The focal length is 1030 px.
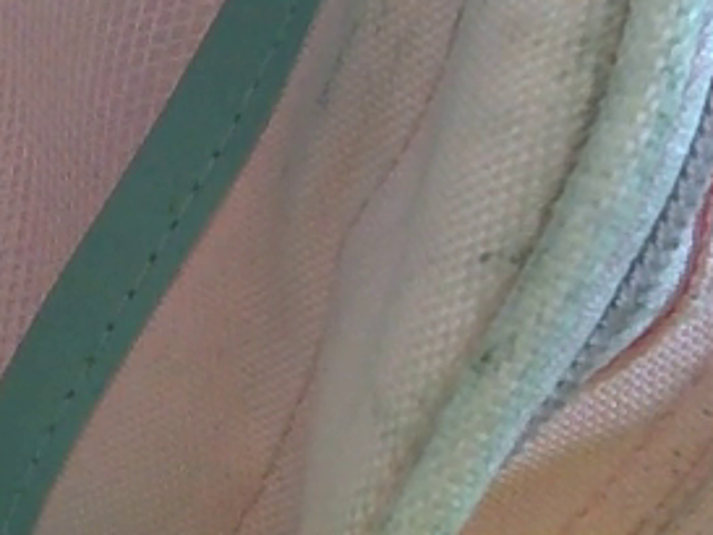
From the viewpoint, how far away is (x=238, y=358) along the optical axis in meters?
0.115

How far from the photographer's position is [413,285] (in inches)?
3.15

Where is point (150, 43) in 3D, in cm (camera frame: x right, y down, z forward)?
(-2.5, -2.7, 12.2)

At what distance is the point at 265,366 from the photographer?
0.113 m

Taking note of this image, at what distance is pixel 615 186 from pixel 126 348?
0.214ft

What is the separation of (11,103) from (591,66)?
8.0 cm

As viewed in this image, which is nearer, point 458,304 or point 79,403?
point 458,304

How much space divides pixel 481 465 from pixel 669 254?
25mm

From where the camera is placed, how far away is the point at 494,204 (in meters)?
0.079

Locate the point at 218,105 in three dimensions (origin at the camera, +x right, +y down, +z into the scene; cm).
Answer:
(-1.6, -1.9, 11.7)

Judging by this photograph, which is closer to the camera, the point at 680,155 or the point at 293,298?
the point at 680,155

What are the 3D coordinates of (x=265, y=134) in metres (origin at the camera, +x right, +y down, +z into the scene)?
(-0.010, -0.015, 0.114)

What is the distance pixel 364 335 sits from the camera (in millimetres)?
85

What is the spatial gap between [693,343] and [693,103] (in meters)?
0.026

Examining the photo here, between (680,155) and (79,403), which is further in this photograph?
(79,403)

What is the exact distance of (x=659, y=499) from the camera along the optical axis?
0.326 ft

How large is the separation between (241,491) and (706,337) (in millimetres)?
51

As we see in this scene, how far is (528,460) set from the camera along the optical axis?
9.4cm

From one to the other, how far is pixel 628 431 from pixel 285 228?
0.041 metres

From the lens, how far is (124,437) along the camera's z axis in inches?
4.75

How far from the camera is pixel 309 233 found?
0.110 metres
